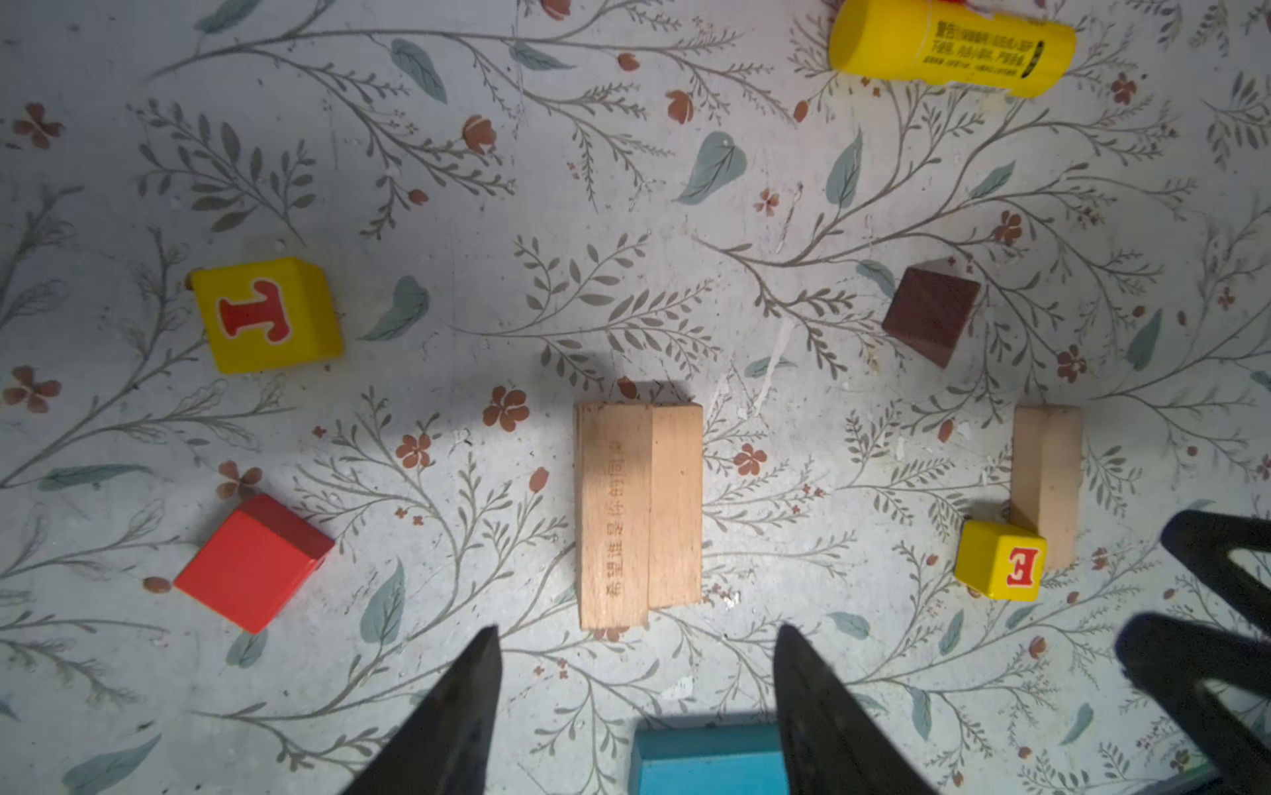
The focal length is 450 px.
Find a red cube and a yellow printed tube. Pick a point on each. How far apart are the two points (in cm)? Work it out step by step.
Red cube: at (245, 575), depth: about 14.6 cm
Yellow printed tube: at (942, 42), depth: about 17.1 cm
Offset in the image plane: about 30.5 cm
Depth offset = 17.1 - 14.6 = 2.5 cm
Distance = sqrt(offset in the image plane^2 + depth offset^2) = sqrt(30.5^2 + 2.5^2) = 30.6 cm
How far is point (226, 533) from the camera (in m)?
0.144
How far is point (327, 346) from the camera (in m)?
0.147
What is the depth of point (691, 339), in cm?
18.6
